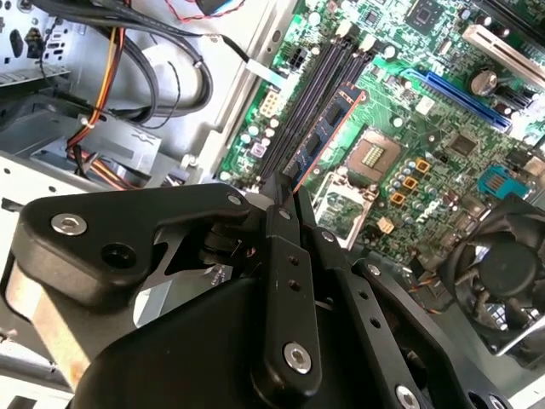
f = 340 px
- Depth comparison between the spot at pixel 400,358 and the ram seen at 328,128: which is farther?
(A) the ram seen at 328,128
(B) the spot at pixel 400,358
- (A)
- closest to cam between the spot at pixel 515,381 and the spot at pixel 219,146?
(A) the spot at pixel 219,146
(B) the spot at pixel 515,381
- (B)
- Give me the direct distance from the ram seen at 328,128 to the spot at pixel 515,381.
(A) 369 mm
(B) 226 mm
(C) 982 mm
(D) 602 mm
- (B)
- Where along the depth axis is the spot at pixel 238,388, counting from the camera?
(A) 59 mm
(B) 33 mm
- (A)
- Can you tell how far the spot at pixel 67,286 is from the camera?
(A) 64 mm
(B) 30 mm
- (A)
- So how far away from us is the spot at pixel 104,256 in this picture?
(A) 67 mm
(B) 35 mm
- (A)
